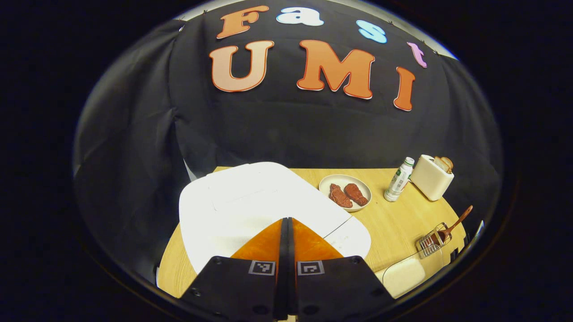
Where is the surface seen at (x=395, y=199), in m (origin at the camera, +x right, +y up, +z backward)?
(0.399, -0.152, -0.401)

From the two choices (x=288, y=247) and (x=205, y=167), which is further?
(x=205, y=167)

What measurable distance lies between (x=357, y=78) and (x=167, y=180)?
3.683ft

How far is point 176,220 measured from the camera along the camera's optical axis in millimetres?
607

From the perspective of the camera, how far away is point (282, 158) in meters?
0.73

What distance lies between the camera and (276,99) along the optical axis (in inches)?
22.33

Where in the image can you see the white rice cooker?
(242, 201)

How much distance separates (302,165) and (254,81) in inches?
20.86

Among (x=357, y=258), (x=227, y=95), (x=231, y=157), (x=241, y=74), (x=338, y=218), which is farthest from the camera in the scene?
(x=231, y=157)

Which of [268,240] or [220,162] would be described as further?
[220,162]

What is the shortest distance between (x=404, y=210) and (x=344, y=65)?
0.71 meters

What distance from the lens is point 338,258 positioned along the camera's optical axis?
0.07 metres

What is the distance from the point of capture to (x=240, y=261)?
0.212ft

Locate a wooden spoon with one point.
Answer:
(464,214)

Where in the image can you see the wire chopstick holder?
[430, 243]

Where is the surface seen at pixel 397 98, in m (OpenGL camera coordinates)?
(0.573, 0.384, -0.496)

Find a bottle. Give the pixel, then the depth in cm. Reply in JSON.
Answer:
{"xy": [398, 180], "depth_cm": 37.6}

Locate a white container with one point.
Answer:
(403, 274)

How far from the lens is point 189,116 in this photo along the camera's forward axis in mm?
610

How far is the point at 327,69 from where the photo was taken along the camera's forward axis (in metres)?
0.47

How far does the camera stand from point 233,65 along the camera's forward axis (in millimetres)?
474

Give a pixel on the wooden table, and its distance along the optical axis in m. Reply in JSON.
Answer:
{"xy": [394, 218], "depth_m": 0.339}

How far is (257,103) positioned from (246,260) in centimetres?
64.7
